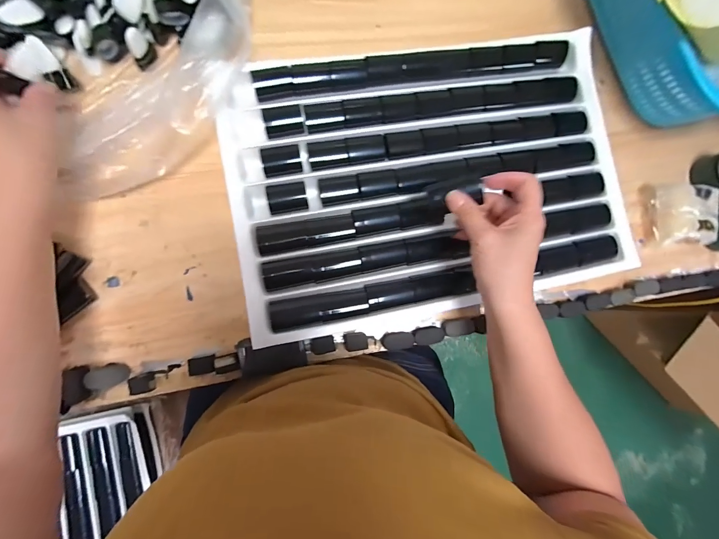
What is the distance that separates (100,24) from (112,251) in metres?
0.24

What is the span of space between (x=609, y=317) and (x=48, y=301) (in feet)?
4.60

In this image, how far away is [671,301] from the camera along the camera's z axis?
1.767 ft

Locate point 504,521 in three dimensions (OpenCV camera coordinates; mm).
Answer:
(80, 138, 176)

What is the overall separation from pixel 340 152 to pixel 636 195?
42.6 cm

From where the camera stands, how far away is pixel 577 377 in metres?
1.27

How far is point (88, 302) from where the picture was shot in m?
0.36

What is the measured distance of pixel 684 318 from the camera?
32.17 inches

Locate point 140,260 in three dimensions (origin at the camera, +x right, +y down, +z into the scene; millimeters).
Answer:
(-256, -11, 375)

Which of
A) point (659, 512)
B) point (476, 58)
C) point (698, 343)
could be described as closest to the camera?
point (476, 58)

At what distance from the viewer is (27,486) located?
9.52 inches

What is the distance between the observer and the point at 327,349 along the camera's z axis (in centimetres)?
37.9

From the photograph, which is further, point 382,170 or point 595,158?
point 595,158

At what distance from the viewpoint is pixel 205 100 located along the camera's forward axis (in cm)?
33.0

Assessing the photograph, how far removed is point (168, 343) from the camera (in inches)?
14.65

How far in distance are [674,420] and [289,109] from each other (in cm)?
163.1

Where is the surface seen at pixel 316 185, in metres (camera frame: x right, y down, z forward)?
(-0.052, -0.102, 0.388)

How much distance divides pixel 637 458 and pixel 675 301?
1029 mm

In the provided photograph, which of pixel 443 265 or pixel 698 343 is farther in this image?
pixel 698 343

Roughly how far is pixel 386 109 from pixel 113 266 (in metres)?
0.37

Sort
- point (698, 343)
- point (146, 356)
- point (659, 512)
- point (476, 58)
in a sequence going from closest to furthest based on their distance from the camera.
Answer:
point (146, 356) → point (476, 58) → point (698, 343) → point (659, 512)

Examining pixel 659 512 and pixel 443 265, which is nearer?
pixel 443 265

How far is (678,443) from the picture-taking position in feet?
3.78
